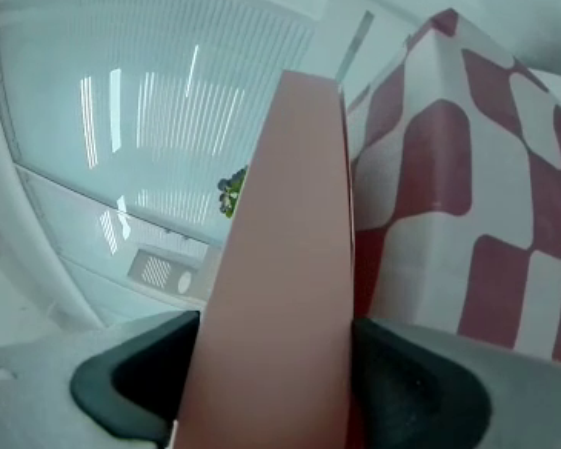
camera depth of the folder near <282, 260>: 96 millimeters
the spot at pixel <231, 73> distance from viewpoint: 636 millimeters
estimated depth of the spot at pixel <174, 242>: 1315 millimeters
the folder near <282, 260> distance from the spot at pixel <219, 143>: 831 millimeters
